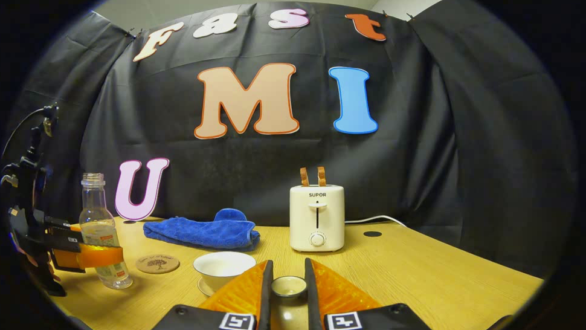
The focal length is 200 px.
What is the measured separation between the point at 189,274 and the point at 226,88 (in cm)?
69.6

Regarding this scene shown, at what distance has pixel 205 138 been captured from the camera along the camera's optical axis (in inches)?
26.87

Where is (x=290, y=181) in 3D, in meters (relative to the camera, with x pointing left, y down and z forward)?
(0.010, 0.068, 0.721)

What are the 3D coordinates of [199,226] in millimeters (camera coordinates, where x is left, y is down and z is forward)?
(301, 221, 538)

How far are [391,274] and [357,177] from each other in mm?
456

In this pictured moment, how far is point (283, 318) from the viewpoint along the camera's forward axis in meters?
0.077

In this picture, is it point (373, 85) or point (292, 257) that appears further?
point (373, 85)

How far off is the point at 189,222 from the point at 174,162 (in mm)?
319

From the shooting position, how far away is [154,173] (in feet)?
2.332

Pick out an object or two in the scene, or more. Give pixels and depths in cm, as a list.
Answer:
- teacup lid (289, 294): 9.3 cm

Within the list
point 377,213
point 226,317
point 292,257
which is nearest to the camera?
point 226,317

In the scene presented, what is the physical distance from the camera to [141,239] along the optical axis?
0.424 metres

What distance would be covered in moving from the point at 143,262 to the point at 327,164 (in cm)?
68.0

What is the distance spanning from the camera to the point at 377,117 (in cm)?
69.8

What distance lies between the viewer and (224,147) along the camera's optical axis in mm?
700

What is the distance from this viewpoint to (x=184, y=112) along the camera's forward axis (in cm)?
69.9

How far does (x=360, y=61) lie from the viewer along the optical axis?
0.706 m

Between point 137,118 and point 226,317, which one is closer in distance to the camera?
point 226,317
